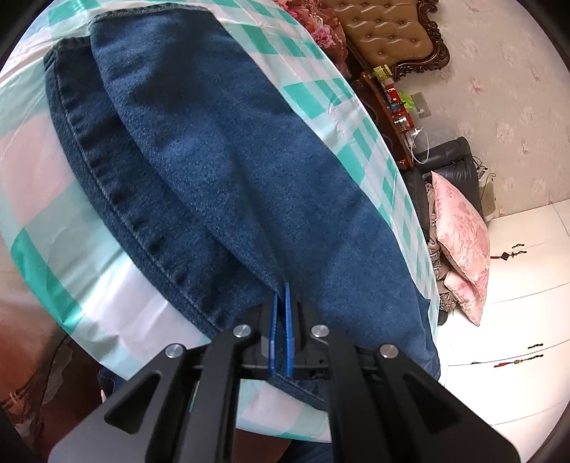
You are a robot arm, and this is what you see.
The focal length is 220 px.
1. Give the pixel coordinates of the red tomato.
no red tomato in view
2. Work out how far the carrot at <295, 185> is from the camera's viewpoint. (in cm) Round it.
carrot not visible
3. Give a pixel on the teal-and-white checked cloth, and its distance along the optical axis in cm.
<321, 96>, 30 centimetres
